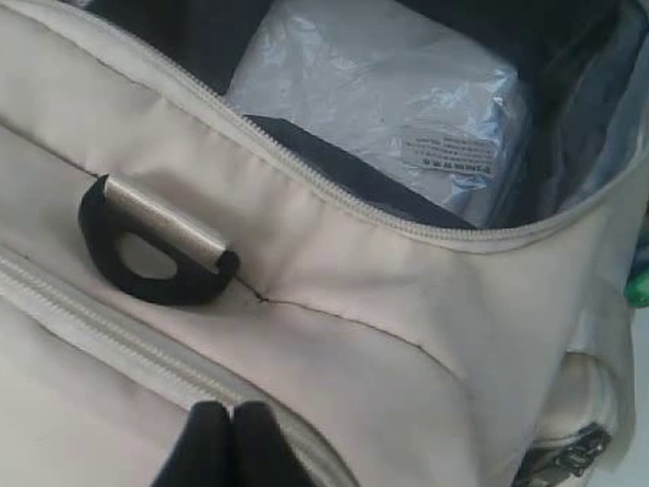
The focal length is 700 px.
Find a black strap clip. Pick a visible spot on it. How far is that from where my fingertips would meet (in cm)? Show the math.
Where the fingertips would meet: pixel (231, 454), depth ≈ 12.0 cm
Black strap clip: pixel (152, 240), depth ≈ 19.8 cm
Forward = object depth - fingertip depth = 19.8 - 12.0 = 7.8 cm
Right of the fingertips ≈ -2.1 cm
Down from the fingertips ≈ -3.9 cm
Distance = √(forward² + right² + down²) = √(7.8² + (-2.1)² + (-3.9)²) = 9.0 cm
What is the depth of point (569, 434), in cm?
21.5
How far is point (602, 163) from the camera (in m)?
0.249
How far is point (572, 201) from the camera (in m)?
0.235
